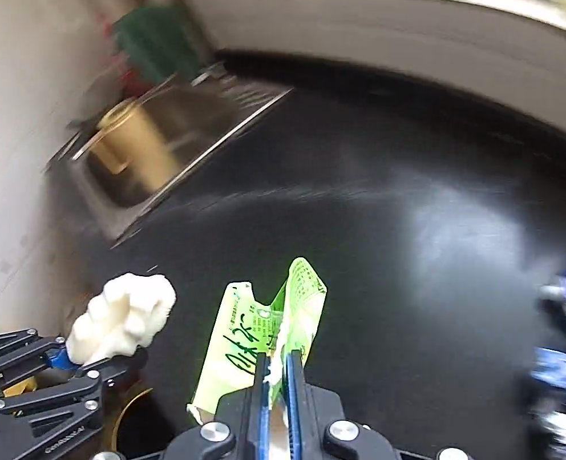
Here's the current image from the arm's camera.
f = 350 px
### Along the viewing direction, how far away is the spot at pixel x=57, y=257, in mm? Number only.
1064

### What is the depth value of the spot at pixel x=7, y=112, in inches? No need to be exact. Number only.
30

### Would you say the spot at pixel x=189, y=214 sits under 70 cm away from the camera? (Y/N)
Y

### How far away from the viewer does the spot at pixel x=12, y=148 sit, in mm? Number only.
829

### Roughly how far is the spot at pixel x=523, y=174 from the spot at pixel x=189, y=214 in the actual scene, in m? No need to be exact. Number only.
0.43

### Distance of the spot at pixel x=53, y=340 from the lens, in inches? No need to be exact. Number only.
8

